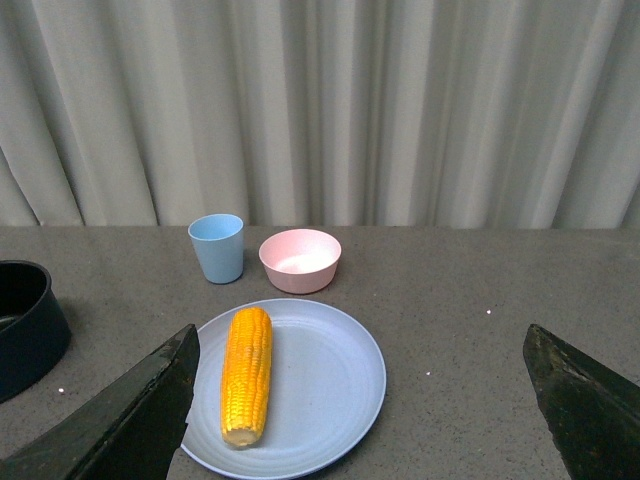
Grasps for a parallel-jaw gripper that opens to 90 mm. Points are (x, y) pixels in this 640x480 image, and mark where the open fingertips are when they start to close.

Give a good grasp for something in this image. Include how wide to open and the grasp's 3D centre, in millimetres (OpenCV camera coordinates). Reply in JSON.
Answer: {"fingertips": [[191, 261], [253, 246]], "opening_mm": 89, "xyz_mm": [-137, 13, 563]}

